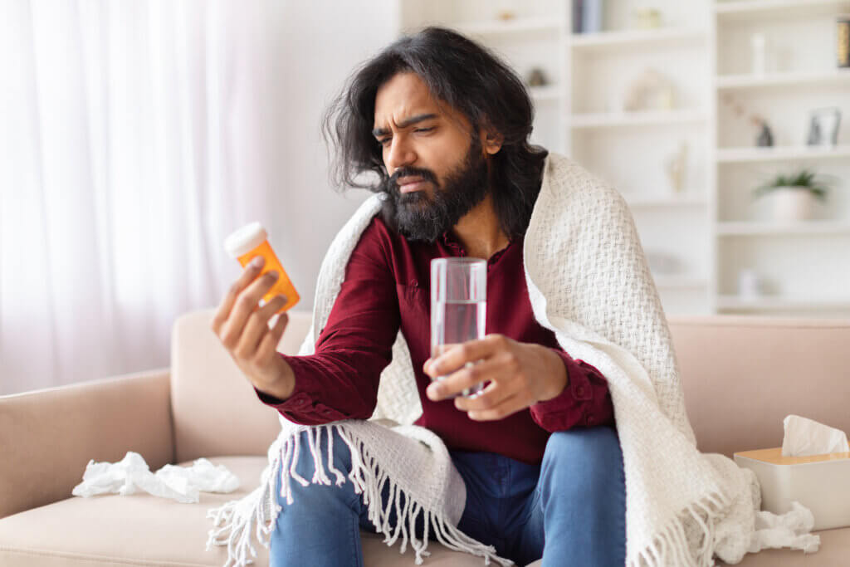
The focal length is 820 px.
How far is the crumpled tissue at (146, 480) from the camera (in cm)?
152.9
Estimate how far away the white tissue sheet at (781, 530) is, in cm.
118.5
